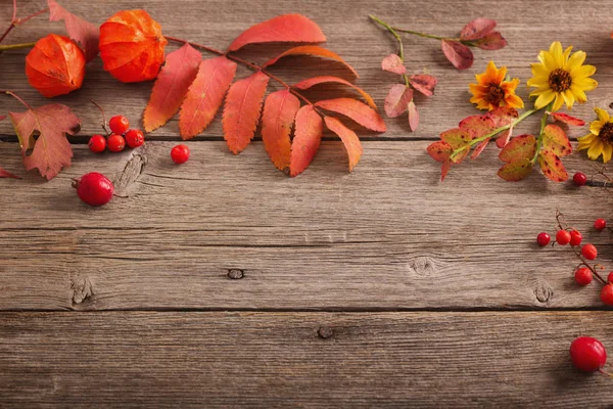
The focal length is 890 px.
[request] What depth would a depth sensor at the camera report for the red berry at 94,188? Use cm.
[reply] 51.5
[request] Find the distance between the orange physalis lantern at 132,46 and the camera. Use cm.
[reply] 53.5
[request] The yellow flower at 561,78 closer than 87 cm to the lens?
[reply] yes
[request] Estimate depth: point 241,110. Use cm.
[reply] 53.8
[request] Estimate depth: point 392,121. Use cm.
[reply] 56.0
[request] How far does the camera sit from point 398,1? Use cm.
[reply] 60.6
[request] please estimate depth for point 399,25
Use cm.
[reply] 59.7
